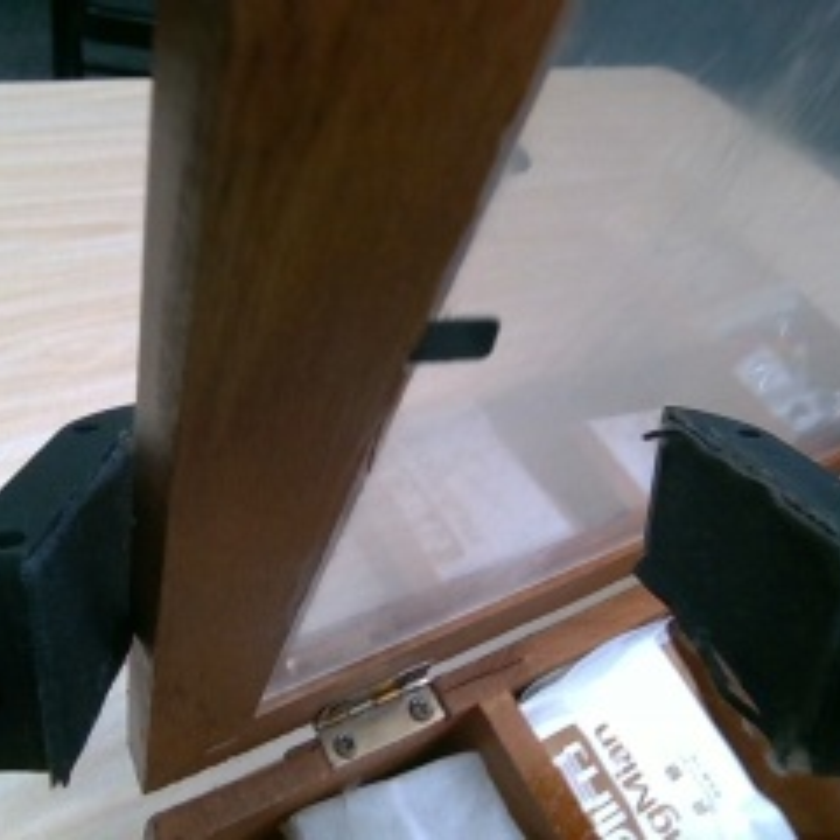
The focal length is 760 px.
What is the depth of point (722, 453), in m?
0.080
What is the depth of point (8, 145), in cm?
31.0
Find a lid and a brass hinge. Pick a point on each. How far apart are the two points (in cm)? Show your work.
Lid: at (824, 302), depth: about 10.2 cm
Brass hinge: at (376, 719), depth: about 13.7 cm
Difference across the image: about 9.2 cm
Depth difference = 13.7 - 10.2 = 3.5 cm
Total distance = sqrt(difference across the image^2 + depth difference^2) = sqrt(9.2^2 + 3.5^2) = 9.8 cm
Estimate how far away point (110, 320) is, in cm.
25.8
